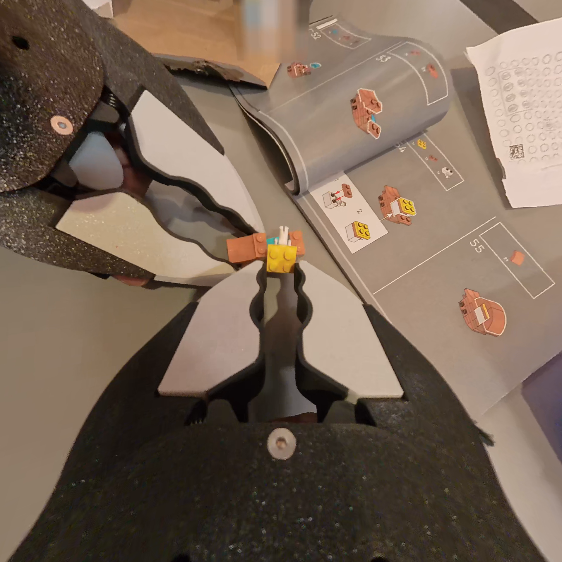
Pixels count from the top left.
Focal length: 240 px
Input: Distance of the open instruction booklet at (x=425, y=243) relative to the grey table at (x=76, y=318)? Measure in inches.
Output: Around 9.6 in
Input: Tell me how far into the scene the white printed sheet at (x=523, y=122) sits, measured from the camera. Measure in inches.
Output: Around 7.3 in
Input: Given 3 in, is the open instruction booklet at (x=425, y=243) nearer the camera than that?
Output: No
